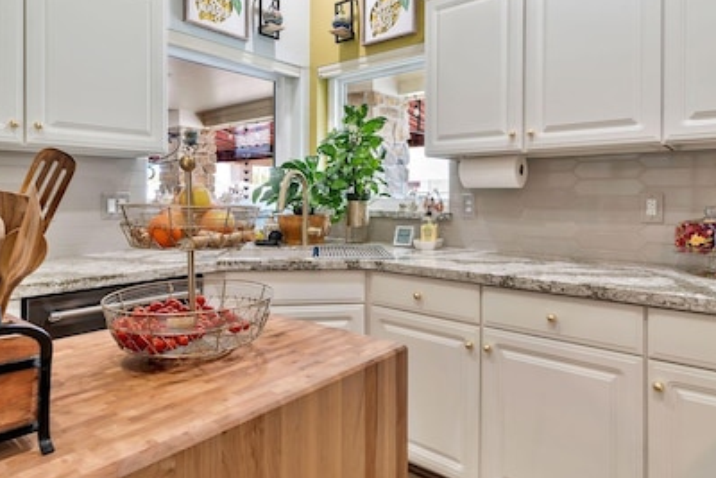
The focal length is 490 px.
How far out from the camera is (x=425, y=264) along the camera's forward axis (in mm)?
2090

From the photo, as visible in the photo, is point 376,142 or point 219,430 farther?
point 376,142

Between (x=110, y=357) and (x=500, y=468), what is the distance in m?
1.54

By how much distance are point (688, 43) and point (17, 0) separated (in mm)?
2511

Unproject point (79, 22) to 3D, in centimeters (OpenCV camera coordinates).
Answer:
(-116, -91, 206)

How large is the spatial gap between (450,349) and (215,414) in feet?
4.76

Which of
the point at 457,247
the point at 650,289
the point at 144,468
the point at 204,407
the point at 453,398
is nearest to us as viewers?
the point at 144,468

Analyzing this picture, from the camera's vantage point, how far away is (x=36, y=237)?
0.65 meters

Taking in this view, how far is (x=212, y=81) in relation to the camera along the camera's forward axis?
3.05m

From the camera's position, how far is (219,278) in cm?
224

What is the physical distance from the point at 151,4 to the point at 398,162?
5.15ft

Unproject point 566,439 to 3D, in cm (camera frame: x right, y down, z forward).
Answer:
(73, 69, 172)

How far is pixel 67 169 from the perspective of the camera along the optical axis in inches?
27.5

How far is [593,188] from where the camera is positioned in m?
2.18

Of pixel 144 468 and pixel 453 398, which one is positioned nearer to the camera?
pixel 144 468

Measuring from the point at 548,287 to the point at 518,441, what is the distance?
2.00 ft

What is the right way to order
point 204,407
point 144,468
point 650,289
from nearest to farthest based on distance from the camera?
point 144,468
point 204,407
point 650,289

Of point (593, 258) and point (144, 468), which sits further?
point (593, 258)

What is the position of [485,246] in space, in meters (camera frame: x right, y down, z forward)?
(0.69, 0.03, 2.56)

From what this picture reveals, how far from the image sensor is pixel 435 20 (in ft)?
7.64

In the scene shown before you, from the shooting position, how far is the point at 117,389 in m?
0.79

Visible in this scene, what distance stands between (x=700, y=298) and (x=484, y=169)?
44.8 inches

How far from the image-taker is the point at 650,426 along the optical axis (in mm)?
1524
